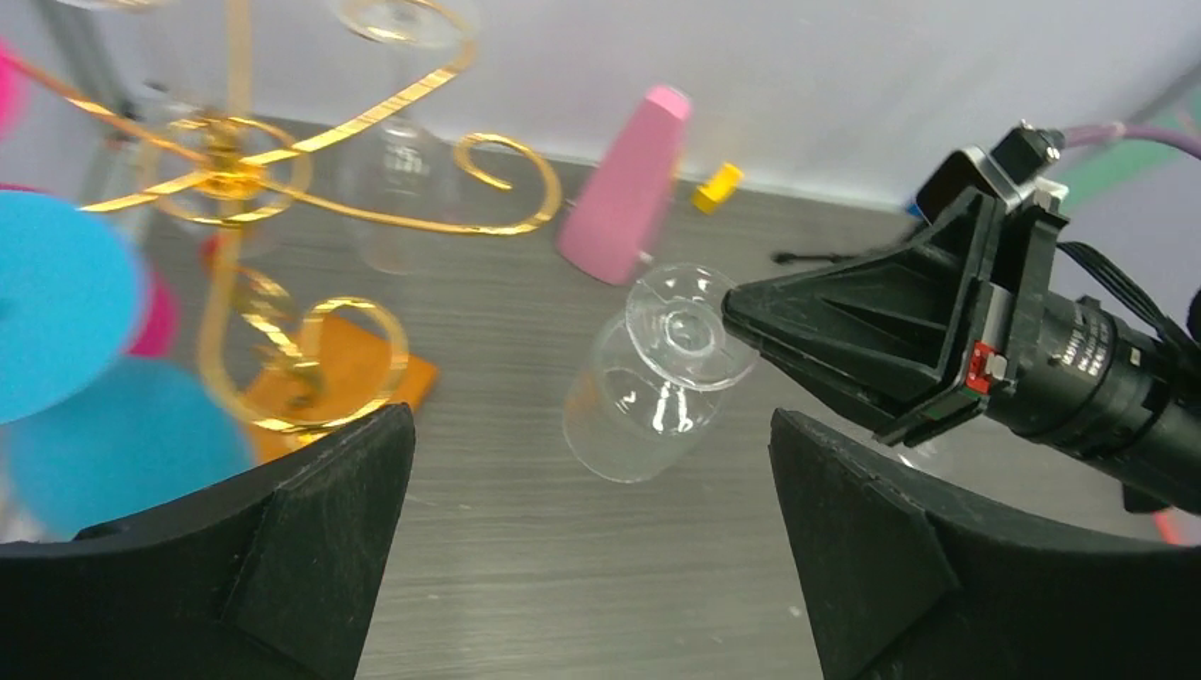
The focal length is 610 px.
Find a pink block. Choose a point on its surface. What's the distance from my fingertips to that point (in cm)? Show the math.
Where the fingertips would meet: pixel (587, 417), depth ~ 14.9 cm
Pink block: pixel (611, 227), depth ~ 61.0 cm
Forward = object depth - fingertip depth = 61.0 - 14.9 = 46.1 cm
Right of the fingertips ~ 1.4 cm
Down from the fingertips ~ -13.2 cm
Distance = sqrt(forward**2 + right**2 + down**2) = sqrt(46.1**2 + 1.4**2 + (-13.2)**2) = 48.0 cm
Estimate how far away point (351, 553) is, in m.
0.111
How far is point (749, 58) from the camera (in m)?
0.661
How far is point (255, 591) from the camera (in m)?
0.081
